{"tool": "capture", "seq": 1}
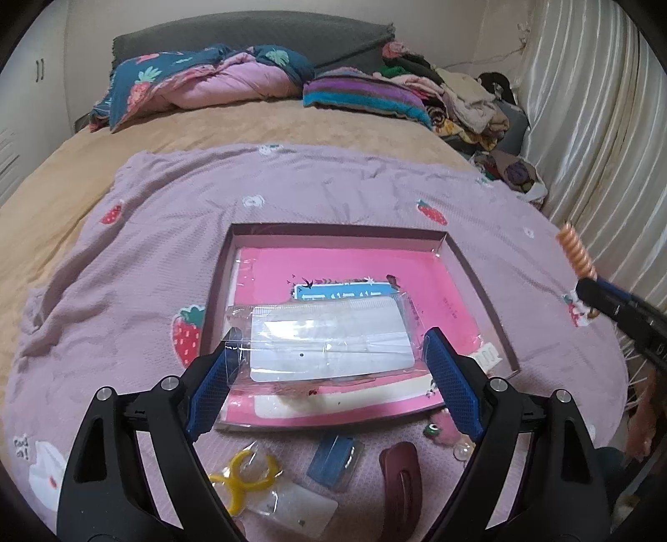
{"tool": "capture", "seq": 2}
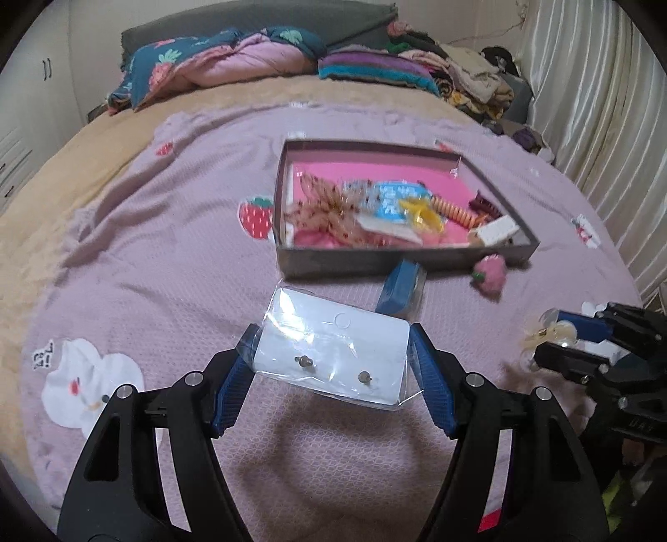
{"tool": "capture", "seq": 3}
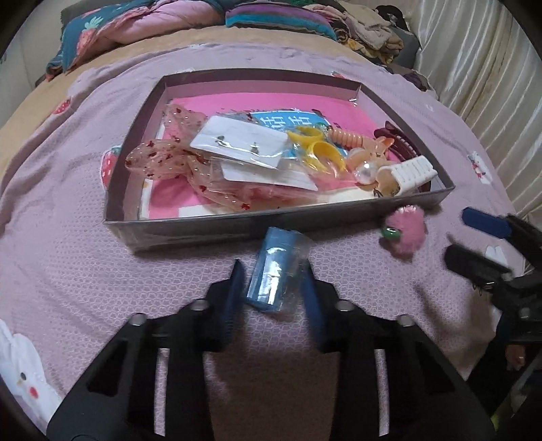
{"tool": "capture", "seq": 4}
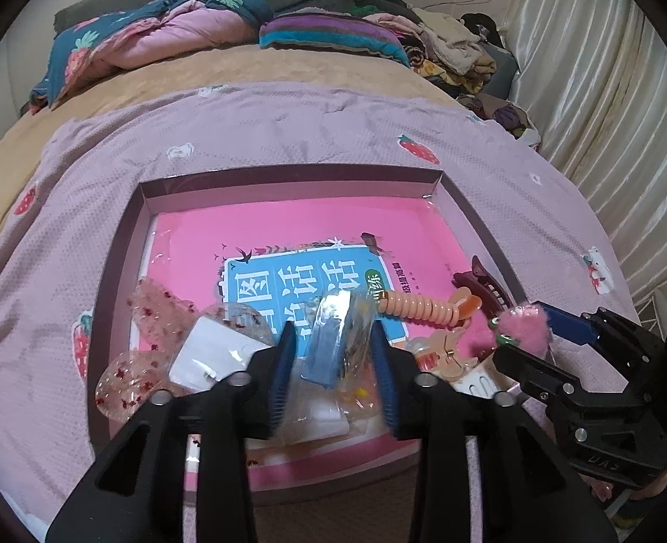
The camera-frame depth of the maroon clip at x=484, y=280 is 7 in.
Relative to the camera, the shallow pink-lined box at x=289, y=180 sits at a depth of 9 in.
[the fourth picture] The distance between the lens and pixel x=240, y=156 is 10 in.
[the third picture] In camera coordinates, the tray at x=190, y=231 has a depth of 4 in.
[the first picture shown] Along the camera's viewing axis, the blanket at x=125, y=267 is 10 in out.
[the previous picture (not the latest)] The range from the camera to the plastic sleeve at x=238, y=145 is 5 in.
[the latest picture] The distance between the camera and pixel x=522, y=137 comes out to 42 in.
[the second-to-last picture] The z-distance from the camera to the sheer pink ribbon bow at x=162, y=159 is 5 in.
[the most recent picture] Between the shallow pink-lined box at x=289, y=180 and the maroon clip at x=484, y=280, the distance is 7 in.
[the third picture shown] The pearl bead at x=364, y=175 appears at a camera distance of 7 in.
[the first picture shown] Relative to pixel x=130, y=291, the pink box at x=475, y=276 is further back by 3 in.
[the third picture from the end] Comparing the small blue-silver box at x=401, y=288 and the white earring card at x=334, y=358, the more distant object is the small blue-silver box.
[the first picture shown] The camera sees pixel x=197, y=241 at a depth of 12 in.
